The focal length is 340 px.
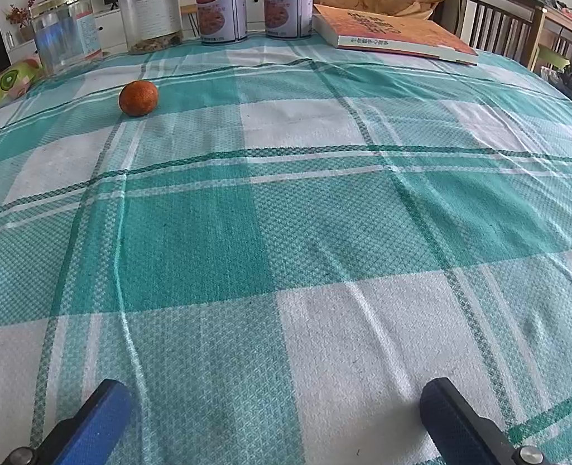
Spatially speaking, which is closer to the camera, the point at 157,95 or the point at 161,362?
the point at 161,362

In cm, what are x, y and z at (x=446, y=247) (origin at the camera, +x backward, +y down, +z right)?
(-15.3, 0.5, 7.7)

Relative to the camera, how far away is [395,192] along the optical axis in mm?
180

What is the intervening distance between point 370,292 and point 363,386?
0.040m

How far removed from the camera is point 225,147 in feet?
0.678

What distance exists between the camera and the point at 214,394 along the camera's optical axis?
0.104 meters

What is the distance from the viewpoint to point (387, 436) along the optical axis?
0.307 ft

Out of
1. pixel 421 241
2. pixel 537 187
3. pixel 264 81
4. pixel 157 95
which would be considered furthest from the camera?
pixel 264 81

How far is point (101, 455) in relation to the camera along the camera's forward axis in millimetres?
73

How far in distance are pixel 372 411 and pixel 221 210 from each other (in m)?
0.114

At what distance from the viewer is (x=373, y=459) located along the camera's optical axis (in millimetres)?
88

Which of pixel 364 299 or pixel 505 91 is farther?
pixel 505 91

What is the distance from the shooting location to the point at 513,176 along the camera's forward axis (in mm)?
202

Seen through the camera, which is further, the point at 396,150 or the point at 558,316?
the point at 396,150

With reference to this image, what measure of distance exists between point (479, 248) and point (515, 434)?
92mm

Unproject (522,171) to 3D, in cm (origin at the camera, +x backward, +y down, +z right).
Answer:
(-20.8, -5.2, 17.3)

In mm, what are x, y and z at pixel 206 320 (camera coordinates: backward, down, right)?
(-124, 33, -30)

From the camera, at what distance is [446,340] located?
119 millimetres

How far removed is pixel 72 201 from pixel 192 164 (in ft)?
0.251

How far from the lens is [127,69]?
347 mm

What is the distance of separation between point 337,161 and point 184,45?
344 mm

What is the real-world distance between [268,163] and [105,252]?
100mm

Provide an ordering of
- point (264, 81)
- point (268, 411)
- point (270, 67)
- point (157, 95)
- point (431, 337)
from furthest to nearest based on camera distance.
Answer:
point (270, 67), point (264, 81), point (157, 95), point (431, 337), point (268, 411)
